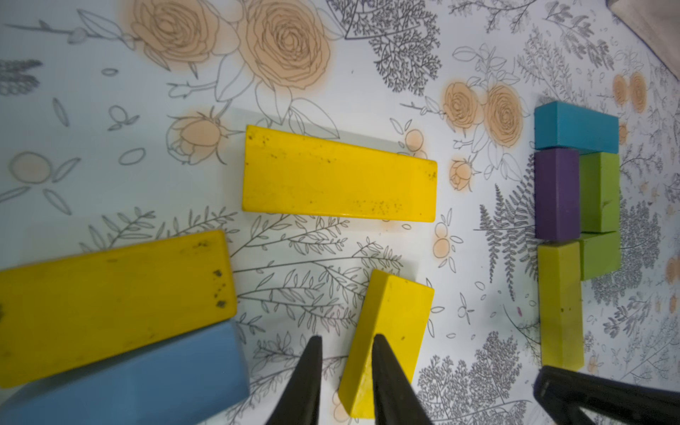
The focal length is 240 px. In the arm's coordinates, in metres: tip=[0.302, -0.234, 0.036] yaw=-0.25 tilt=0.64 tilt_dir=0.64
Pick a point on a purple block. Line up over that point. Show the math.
Purple block: at (558, 188)
Spot straight below the gripper: (325, 326)
Error right in the picture ~ 0.163 m
Error up in the picture ~ 0.064 m
Picture right, in the arm's axes = (cos(yaw), sin(yaw)) = (cos(-0.25), sin(-0.25)) = (0.969, -0.247)
Picture up, in the arm's axes = (-sin(yaw), cos(yaw)) = (0.247, 0.969)
Move = error right * picture right + error up * picture up = 0.163 * (0.969, -0.247) + 0.064 * (0.247, 0.969) = (0.174, 0.022) m
Goal = tip + move = (0.302, -0.234) + (0.174, 0.022) = (0.476, -0.212) m
Length of the move = sqrt(0.174**2 + 0.022**2) = 0.175 m
Lined up before moving (within 0.02 m)? 0.175 >= 0.02, so no
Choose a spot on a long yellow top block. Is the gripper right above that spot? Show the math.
Long yellow top block: at (305, 174)
Spot straight below the gripper: (325, 326)
Error right in the picture ~ -0.014 m
Error up in the picture ~ 0.063 m
Picture right, in the arm's axes = (cos(yaw), sin(yaw)) = (cos(-0.25), sin(-0.25)) = (0.969, -0.247)
Picture up, in the arm's axes = (-sin(yaw), cos(yaw)) = (0.247, 0.969)
Move = error right * picture right + error up * picture up = -0.014 * (0.969, -0.247) + 0.063 * (0.247, 0.969) = (0.002, 0.065) m
Goal = tip + move = (0.302, -0.234) + (0.002, 0.065) = (0.304, -0.169) m
Length of the move = sqrt(0.002**2 + 0.065**2) = 0.065 m
Lined up (within 0.02 m)? 0.065 >= 0.02, so no
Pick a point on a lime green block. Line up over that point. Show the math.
Lime green block: at (598, 164)
Spot straight below the gripper: (325, 326)
Error right in the picture ~ 0.223 m
Error up in the picture ~ 0.085 m
Picture right, in the arm's axes = (cos(yaw), sin(yaw)) = (cos(-0.25), sin(-0.25)) = (0.969, -0.247)
Picture up, in the arm's axes = (-sin(yaw), cos(yaw)) = (0.247, 0.969)
Move = error right * picture right + error up * picture up = 0.223 * (0.969, -0.247) + 0.085 * (0.247, 0.969) = (0.237, 0.027) m
Goal = tip + move = (0.302, -0.234) + (0.237, 0.027) = (0.539, -0.207) m
Length of the move = sqrt(0.237**2 + 0.027**2) = 0.239 m
Lined up before moving (within 0.02 m)? 0.239 >= 0.02, so no
